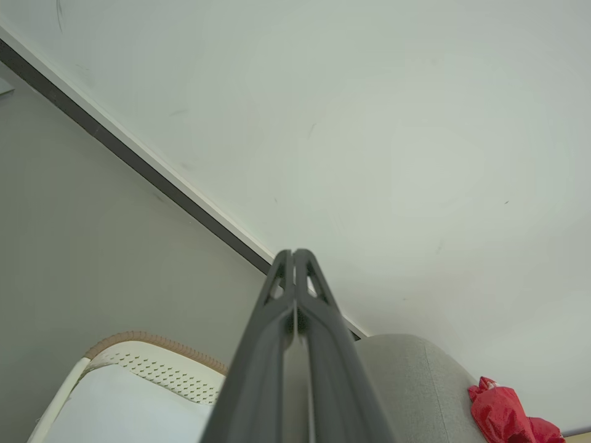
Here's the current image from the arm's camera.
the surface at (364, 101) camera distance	22.8 in
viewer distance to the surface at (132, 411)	15.5 in
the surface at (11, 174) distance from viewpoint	19.2 in
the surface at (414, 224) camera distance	28.5 in
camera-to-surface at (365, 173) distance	26.0 in
